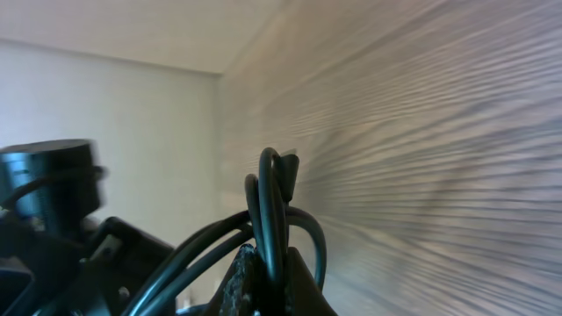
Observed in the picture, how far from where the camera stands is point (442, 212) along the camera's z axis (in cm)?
24.7

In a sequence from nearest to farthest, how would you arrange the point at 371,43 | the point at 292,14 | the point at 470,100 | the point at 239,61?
the point at 470,100
the point at 371,43
the point at 292,14
the point at 239,61

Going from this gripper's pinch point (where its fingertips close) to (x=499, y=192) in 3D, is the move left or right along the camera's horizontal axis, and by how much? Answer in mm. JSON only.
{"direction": "right", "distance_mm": 162}

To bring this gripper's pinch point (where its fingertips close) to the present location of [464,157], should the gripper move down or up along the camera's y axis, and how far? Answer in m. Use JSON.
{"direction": "up", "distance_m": 0.034}

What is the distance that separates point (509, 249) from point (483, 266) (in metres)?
0.025

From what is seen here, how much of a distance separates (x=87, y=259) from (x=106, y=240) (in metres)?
0.015

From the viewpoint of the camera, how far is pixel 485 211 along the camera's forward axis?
0.707 feet

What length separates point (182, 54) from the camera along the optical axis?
0.780 m

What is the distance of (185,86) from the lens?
952 millimetres

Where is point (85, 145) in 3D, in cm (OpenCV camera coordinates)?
(-15.7, -0.9, 23.0)

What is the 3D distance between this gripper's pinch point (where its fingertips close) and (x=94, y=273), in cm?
13.4

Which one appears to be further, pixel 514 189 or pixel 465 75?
pixel 465 75

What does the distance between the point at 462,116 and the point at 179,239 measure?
90.9 cm

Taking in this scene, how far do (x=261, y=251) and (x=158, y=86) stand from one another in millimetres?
953

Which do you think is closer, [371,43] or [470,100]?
[470,100]

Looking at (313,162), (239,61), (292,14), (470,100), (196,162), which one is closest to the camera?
(470,100)

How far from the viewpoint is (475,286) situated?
222 mm

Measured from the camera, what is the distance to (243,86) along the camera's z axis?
2.397ft

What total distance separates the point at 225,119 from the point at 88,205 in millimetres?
675

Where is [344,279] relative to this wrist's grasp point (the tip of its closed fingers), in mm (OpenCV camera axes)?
(85, 124, 271)

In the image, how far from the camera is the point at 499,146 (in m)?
0.207

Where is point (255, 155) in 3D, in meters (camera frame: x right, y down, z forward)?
(-0.052, -0.002, 0.650)

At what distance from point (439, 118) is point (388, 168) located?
0.074 metres

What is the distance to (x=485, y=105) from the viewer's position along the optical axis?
0.216 m

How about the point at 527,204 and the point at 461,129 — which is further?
the point at 461,129

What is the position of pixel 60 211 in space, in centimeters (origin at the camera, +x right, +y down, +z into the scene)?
(-16.6, 4.2, 21.4)

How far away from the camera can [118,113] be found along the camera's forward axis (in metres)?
0.875
